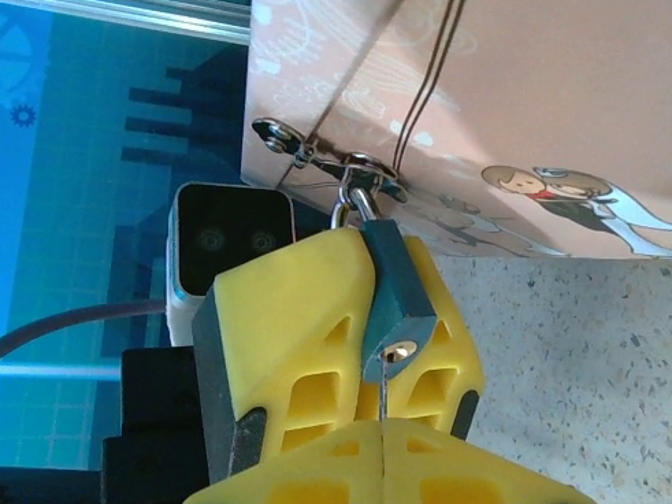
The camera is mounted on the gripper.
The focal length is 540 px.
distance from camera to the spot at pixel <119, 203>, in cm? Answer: Looks like 74.0 cm.
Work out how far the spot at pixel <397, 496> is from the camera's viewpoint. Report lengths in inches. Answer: The spot at pixel <397, 496> sits about 2.6 in away.
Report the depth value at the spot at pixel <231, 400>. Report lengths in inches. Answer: It's 4.1 in away.
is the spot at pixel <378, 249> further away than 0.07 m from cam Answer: yes
